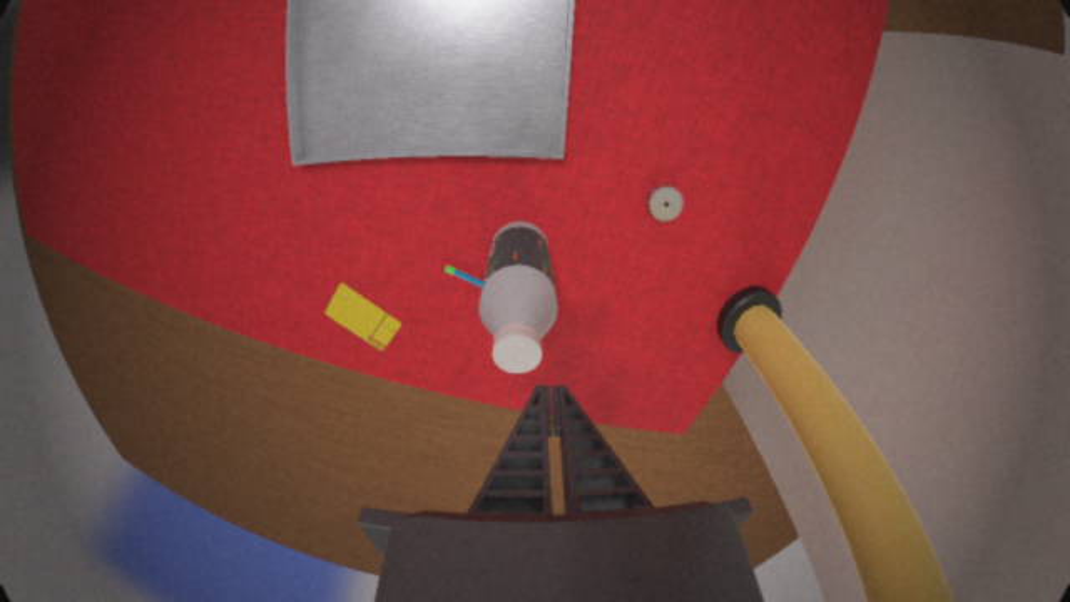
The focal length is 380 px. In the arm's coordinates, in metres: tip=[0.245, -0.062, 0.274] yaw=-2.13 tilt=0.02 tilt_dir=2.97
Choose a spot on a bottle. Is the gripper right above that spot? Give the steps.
Bottle: at (519, 296)
Where the gripper would land: (535, 211)
Gap right in the picture: about -0.014 m
Gap up in the picture: about -0.018 m
Picture right, in the arm's axes = (cos(yaw), sin(yaw)) = (cos(-2.13), sin(-2.13)) = (-0.531, -0.848)
Picture up, in the arm's axes = (-sin(yaw), cos(yaw)) = (0.848, -0.531)
Move = gap right * picture right + gap up * picture up = -0.014 * (-0.531, -0.848) + (-0.018) * (0.848, -0.531) = (-0.008, 0.021) m
Target = tip + move = (0.245, -0.062) + (-0.008, 0.021) = (0.237, -0.041) m
Distance to move = sqrt((-0.008)^2 + 0.021^2) = 0.022 m
Lined up (within 0.02 m)? 0.022 >= 0.02, so no
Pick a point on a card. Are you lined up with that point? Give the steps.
Card: at (361, 316)
Where the gripper would land: (535, 211)
Gap right in the picture: about -0.202 m
Gap up in the picture: about -0.123 m
Picture right, in the arm's axes = (cos(yaw), sin(yaw)) = (cos(-2.13), sin(-2.13)) = (-0.531, -0.848)
Picture up, in the arm's axes = (-sin(yaw), cos(yaw)) = (0.848, -0.531)
Move = gap right * picture right + gap up * picture up = -0.202 * (-0.531, -0.848) + (-0.123) * (0.848, -0.531) = (0.003, 0.237) m
Target = tip + move = (0.245, -0.062) + (0.003, 0.237) = (0.248, 0.175) m
Distance to move = sqrt(0.003^2 + 0.237^2) = 0.237 m
Lined up (within 0.02 m)? 0.237 >= 0.02, so no
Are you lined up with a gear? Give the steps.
Gear: at (667, 198)
Where the gripper would land: (535, 211)
Gap right in the picture: about 0.127 m
Gap up in the picture: about 0.022 m
Picture right, in the arm's axes = (cos(yaw), sin(yaw)) = (cos(-2.13), sin(-2.13)) = (-0.531, -0.848)
Picture up, in the arm's axes = (-sin(yaw), cos(yaw)) = (0.848, -0.531)
Move = gap right * picture right + gap up * picture up = 0.127 * (-0.531, -0.848) + 0.022 * (0.848, -0.531) = (-0.049, -0.119) m
Target = tip + move = (0.245, -0.062) + (-0.049, -0.119) = (0.196, -0.181) m
Distance to move = sqrt((-0.049)^2 + (-0.119)^2) = 0.129 m
Lined up (within 0.02 m)? 0.129 >= 0.02, so no
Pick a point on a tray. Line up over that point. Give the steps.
Tray: at (427, 77)
Where the gripper would land: (535, 211)
Gap right in the picture: about -0.098 m
Gap up in the picture: about 0.130 m
Picture right, in the arm's axes = (cos(yaw), sin(yaw)) = (cos(-2.13), sin(-2.13)) = (-0.531, -0.848)
Picture up, in the arm's axes = (-sin(yaw), cos(yaw)) = (0.848, -0.531)
Move = gap right * picture right + gap up * picture up = -0.098 * (-0.531, -0.848) + 0.130 * (0.848, -0.531) = (0.162, 0.014) m
Target = tip + move = (0.245, -0.062) + (0.162, 0.014) = (0.407, -0.048) m
Distance to move = sqrt(0.162^2 + 0.014^2) = 0.163 m
Lined up to begin with (within 0.02 m)? 0.163 >= 0.02, so no
